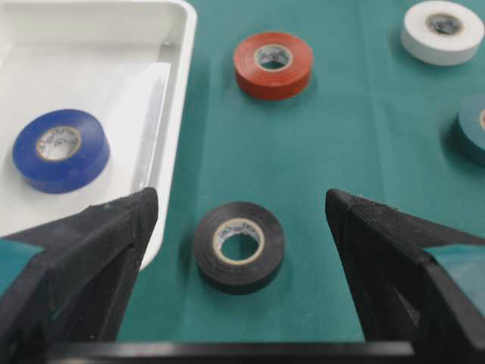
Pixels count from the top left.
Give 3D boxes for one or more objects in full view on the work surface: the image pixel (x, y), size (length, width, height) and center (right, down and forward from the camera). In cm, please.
1. black tape roll: [251, 274]; [6.6, 6.4, 1.9]; [-0.3, 5.0, 35.4] cm
2. red tape roll: [269, 66]; [7.2, 7.1, 1.9]; [2.9, -10.9, 45.9] cm

